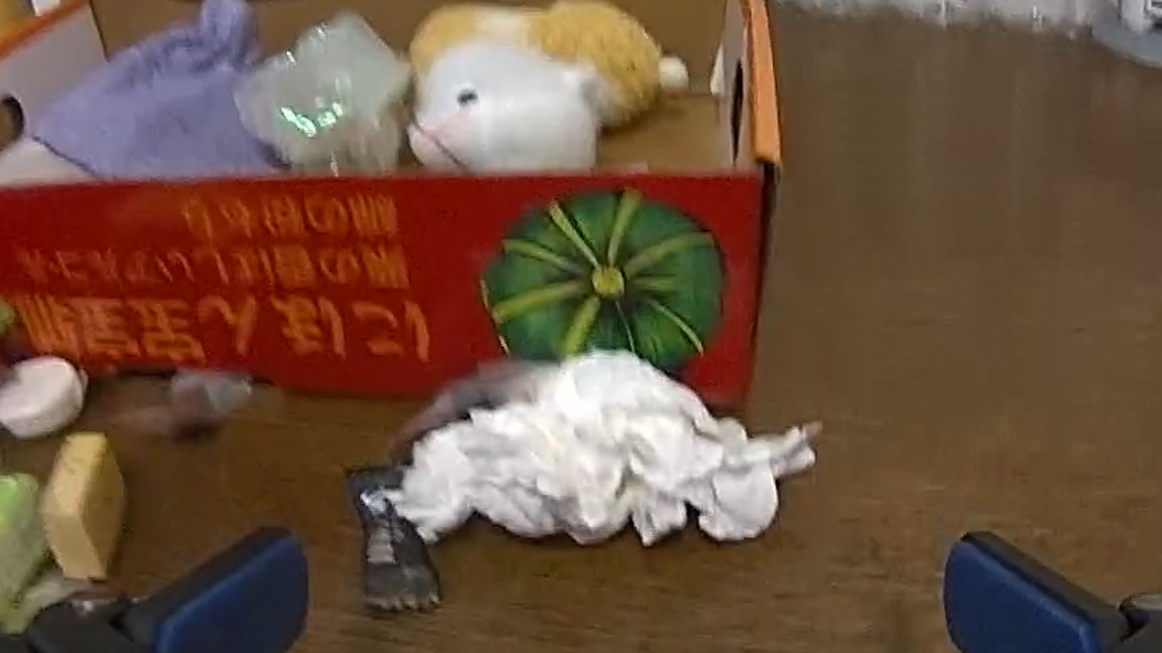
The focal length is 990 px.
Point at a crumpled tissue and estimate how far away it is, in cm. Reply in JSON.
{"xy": [615, 451], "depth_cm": 21.0}
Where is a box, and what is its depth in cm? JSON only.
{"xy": [310, 279], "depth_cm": 24.4}
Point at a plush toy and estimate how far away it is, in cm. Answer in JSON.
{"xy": [522, 93], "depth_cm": 32.0}
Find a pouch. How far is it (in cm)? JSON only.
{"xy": [164, 106], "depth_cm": 33.9}
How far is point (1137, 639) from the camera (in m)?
0.079
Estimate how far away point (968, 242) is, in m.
0.337
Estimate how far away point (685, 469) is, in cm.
20.7
